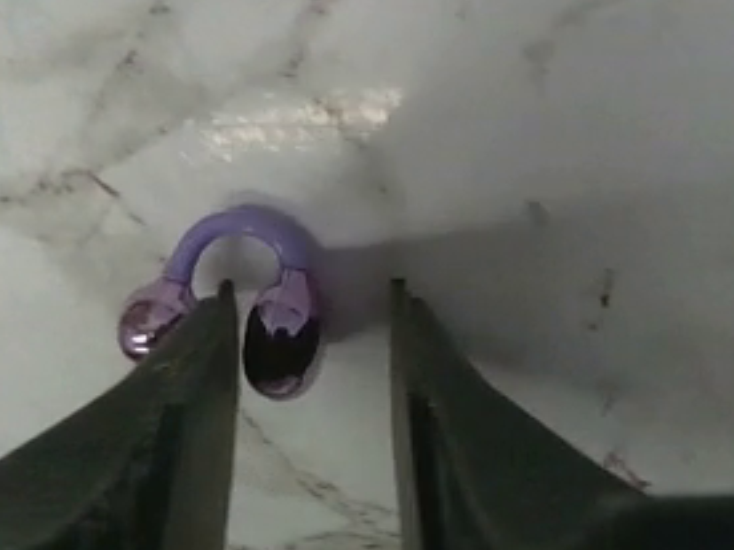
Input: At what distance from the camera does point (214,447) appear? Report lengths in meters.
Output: Approx. 0.122 meters
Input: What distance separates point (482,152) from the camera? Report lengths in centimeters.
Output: Approx. 13.7 centimeters
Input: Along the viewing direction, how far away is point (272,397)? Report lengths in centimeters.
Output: Approx. 16.2 centimeters
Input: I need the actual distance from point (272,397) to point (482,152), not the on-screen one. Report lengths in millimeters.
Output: Approx. 52 millimeters
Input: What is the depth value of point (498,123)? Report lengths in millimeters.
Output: Approx. 134 millimeters
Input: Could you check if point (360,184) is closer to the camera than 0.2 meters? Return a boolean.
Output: True
